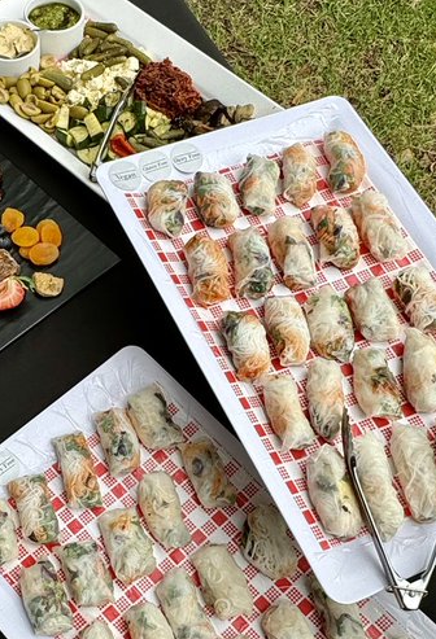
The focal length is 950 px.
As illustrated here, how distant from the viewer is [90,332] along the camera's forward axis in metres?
1.80

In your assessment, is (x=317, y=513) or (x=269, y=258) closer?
(x=317, y=513)

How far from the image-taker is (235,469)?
1.62 m

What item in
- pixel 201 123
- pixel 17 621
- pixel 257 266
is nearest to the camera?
pixel 17 621

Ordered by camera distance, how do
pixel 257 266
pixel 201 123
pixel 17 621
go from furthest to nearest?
1. pixel 201 123
2. pixel 257 266
3. pixel 17 621

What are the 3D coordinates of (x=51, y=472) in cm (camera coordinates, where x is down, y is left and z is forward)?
(26, 28, 158)

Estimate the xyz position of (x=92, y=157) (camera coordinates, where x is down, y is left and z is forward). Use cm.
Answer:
(-33, 26, 198)

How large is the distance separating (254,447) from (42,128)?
90cm

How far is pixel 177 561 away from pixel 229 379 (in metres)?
0.31

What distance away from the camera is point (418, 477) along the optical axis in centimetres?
149

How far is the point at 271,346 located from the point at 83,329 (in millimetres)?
386

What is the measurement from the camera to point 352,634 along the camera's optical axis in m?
1.45

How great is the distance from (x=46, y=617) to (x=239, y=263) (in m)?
0.69

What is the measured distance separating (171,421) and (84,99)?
30.9 inches

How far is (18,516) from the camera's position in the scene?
150 centimetres

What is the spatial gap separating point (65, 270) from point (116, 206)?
211mm

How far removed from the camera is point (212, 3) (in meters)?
3.95

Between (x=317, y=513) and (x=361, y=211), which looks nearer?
(x=317, y=513)

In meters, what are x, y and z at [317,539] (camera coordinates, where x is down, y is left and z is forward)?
(0.33, -0.15, 1.42)

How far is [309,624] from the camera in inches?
57.7

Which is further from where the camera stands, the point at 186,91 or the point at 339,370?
the point at 186,91

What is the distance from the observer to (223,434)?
64.5 inches

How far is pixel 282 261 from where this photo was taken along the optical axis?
68.0 inches
